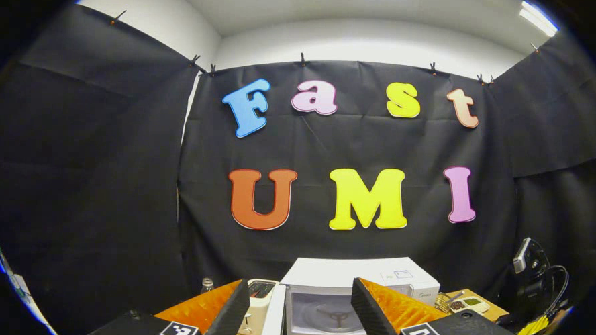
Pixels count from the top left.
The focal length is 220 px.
quick q: the point at x=483, y=188 farther from cam than the point at x=203, y=103? Reply YES or NO.
NO.
which is nearer, the point at x=267, y=272 or the point at x=252, y=323
point at x=252, y=323
quick check: the point at x=425, y=166 or the point at x=348, y=41 closer to cam?
point at x=425, y=166
Quick one: depth of the point at x=191, y=264? Give it in inches. Number only.
32.1
